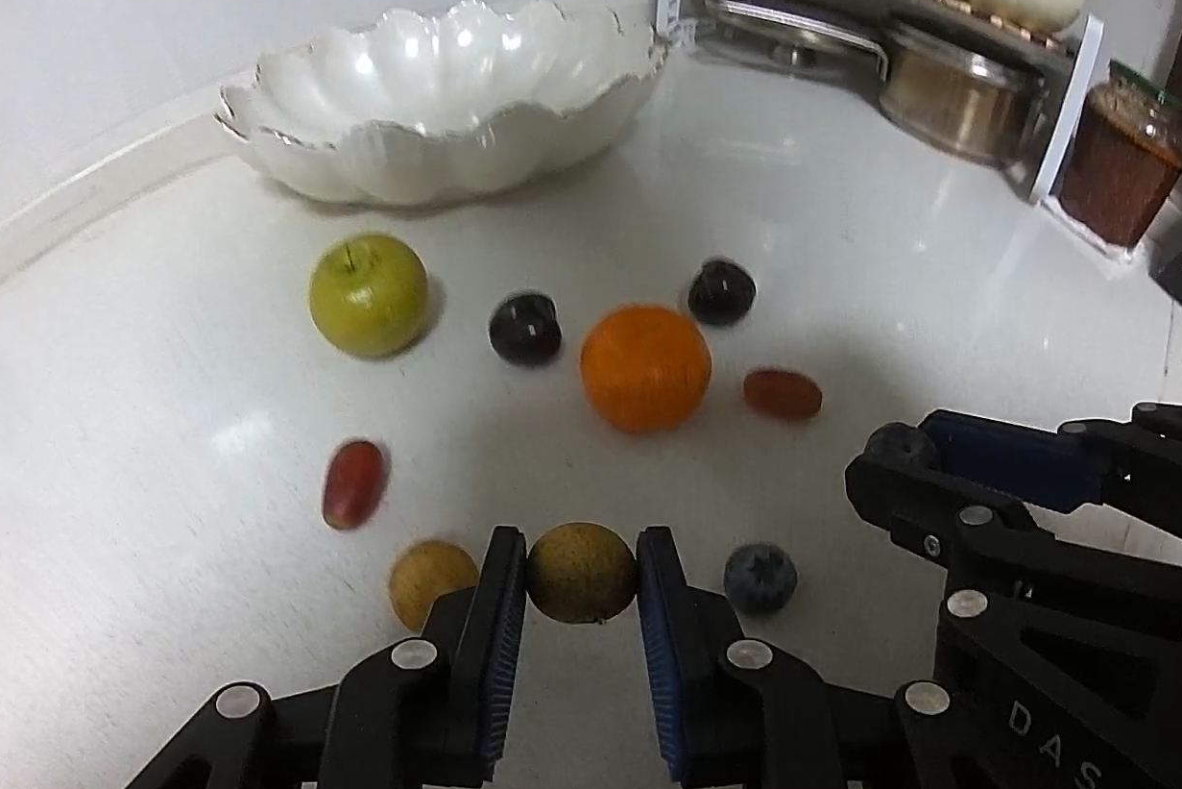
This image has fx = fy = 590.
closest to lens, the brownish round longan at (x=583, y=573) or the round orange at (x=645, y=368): the brownish round longan
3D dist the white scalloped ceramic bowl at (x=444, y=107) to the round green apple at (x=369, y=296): 27 centimetres
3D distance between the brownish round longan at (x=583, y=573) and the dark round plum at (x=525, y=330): 12 centimetres
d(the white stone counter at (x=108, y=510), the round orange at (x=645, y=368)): 22 centimetres
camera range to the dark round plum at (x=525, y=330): 22 centimetres
